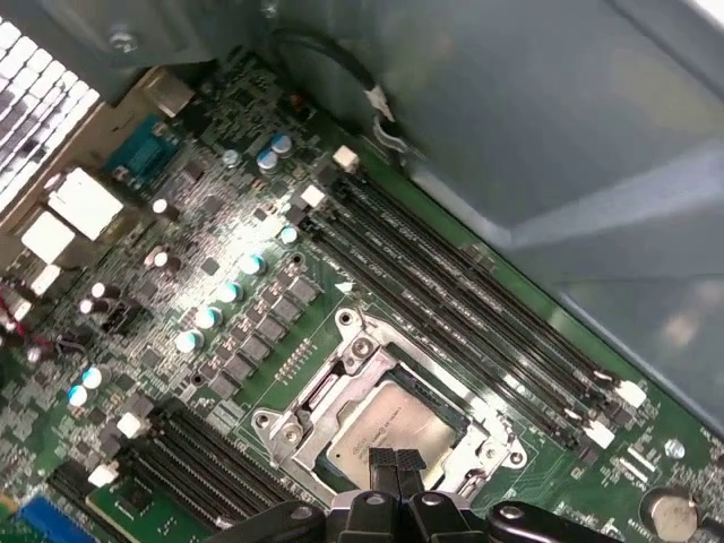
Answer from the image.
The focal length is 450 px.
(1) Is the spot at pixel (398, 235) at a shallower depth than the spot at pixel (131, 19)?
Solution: no
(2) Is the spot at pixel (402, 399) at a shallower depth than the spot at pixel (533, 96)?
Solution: no
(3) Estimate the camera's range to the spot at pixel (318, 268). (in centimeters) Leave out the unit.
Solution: 19.2
